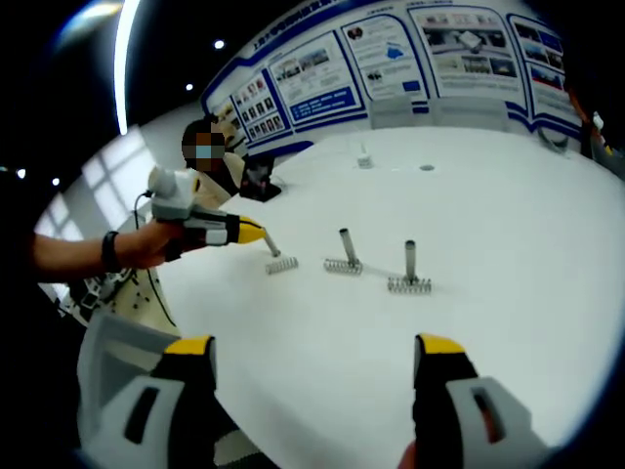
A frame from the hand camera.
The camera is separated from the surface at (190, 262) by 46 cm.
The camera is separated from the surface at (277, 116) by 264 cm.
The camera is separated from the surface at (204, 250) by 48 cm.
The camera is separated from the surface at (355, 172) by 54 cm.
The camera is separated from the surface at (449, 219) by 27 cm.
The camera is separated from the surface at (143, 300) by 188 cm.
